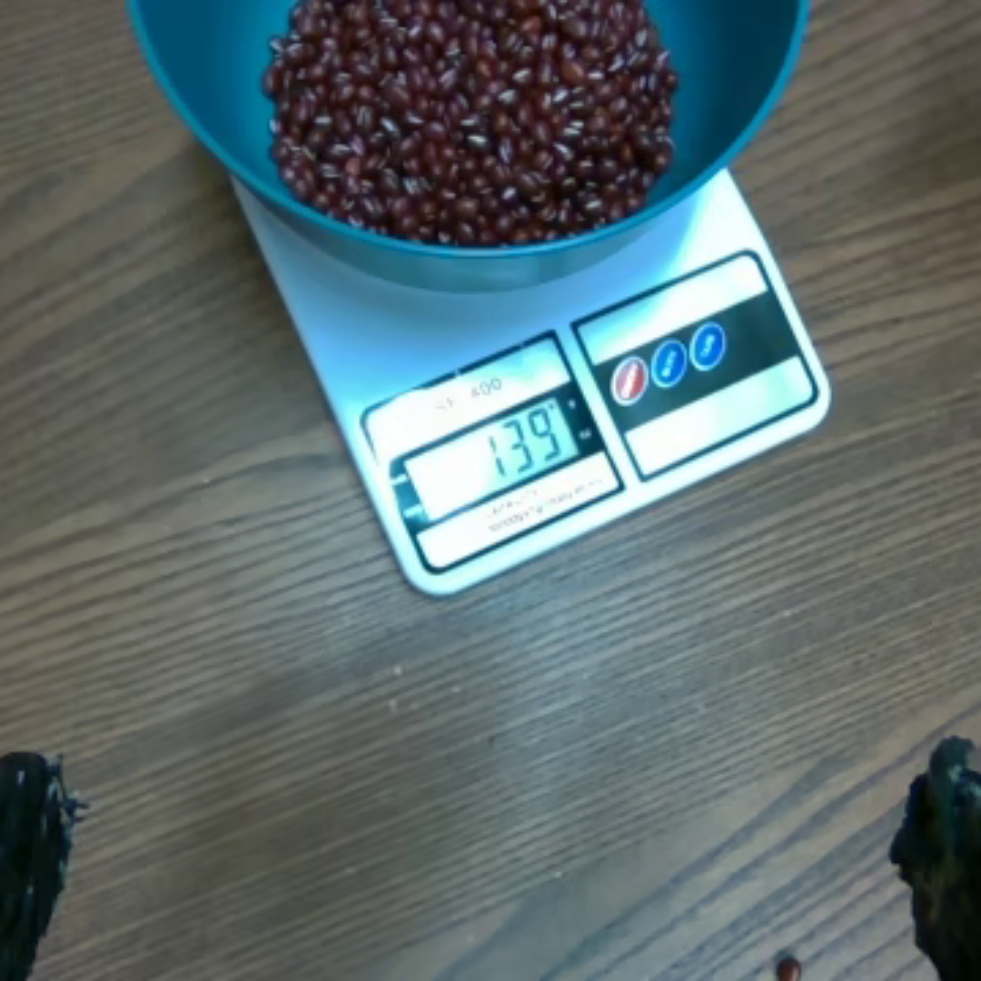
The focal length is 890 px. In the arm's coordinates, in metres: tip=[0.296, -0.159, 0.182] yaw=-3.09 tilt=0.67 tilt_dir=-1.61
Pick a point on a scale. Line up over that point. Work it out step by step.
Scale: pixel (698, 434)
Going straight down, the gripper lands at: (454, 722)
Error right in the image ≈ 0.076 m
Error up in the image ≈ 0.091 m
Image right, in the arm's axes = (cos(yaw), sin(yaw)) = (cos(-3.09), sin(-3.09)) = (-0.999, -0.052)
Image up, in the arm's axes = (-sin(yaw), cos(yaw)) = (0.052, -0.999)
Move = error right × image right + error up × image up = 0.076 × (-0.999, -0.052) + 0.091 × (0.052, -0.999) = (-0.071, -0.095) m
Target = tip + move = (0.296, -0.159) + (-0.071, -0.095) = (0.225, -0.254) m
Distance to move = √((-0.071)² + (-0.095)²) = 0.119 m
Lined up before the move (within 0.02 m)? 0.119 ≥ 0.02, so no
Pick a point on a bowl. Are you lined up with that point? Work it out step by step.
Bowl: pixel (748, 80)
Going straight down, the gripper lands at: (454, 722)
Error right in the image ≈ 0.072 m
Error up in the image ≈ 0.170 m
Image right, in the arm's axes = (cos(yaw), sin(yaw)) = (cos(-3.09), sin(-3.09)) = (-0.999, -0.052)
Image up, in the arm's axes = (-sin(yaw), cos(yaw)) = (0.052, -0.999)
Move = error right × image right + error up × image up = 0.072 × (-0.999, -0.052) + 0.170 × (0.052, -0.999) = (-0.063, -0.174) m
Target = tip + move = (0.296, -0.159) + (-0.063, -0.174) = (0.233, -0.333) m
Distance to move = √((-0.063)² + (-0.174)²) = 0.185 m
Lined up (within 0.02 m)? 0.185 ≥ 0.02, so no
